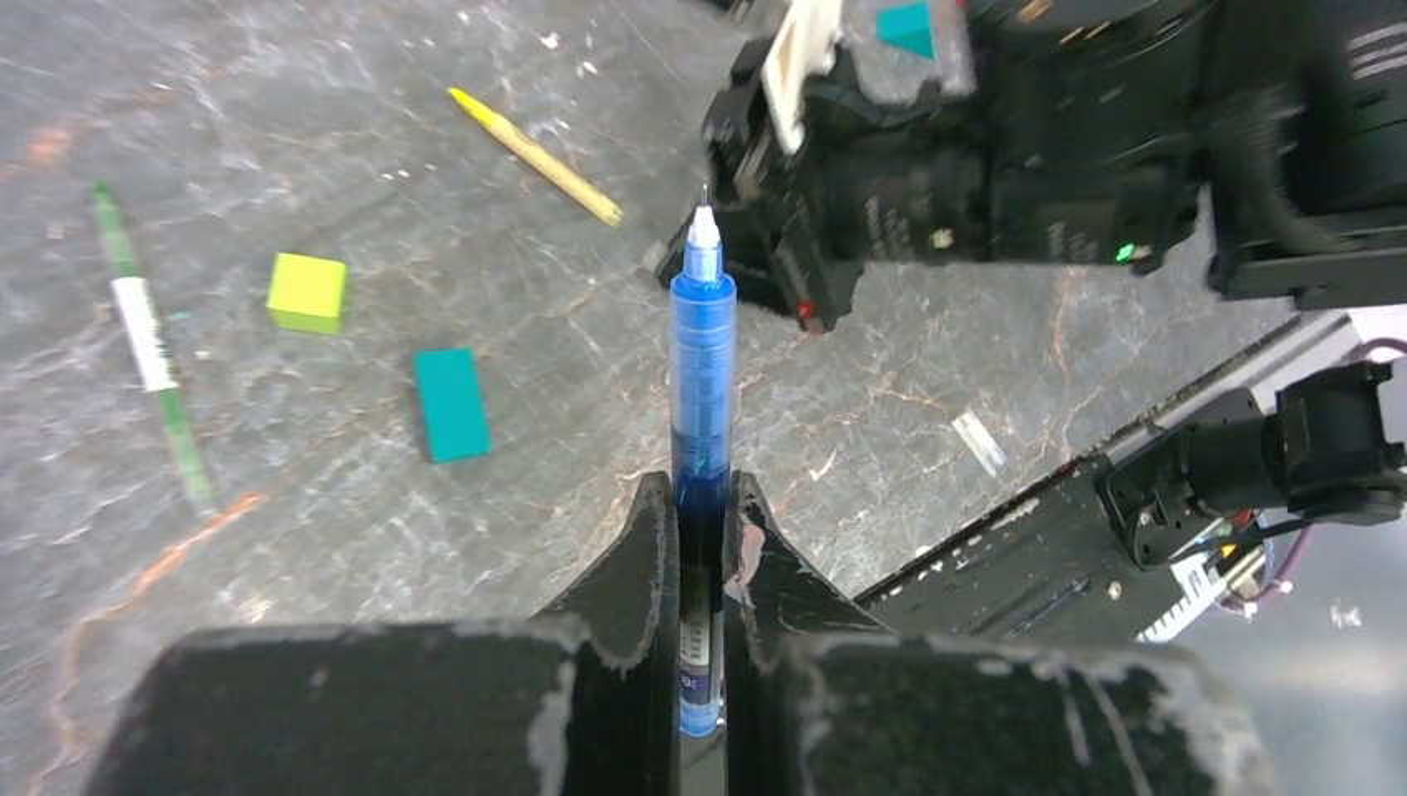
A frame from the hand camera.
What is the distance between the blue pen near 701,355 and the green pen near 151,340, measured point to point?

The segment joining the blue pen near 701,355 and the green pen near 151,340 has a length of 290 millimetres.

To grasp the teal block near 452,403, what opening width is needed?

The span of the teal block near 452,403 from edge to edge is 26 millimetres.

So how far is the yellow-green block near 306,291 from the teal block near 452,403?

Straight-line distance, the yellow-green block near 306,291 to the teal block near 452,403: 74 millimetres.

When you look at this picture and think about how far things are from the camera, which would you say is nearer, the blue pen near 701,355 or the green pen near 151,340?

Of the blue pen near 701,355 and the green pen near 151,340, the one in front from the camera's view is the blue pen.

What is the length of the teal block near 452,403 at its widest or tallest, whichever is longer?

At its longest, the teal block near 452,403 measures roughly 50 millimetres.

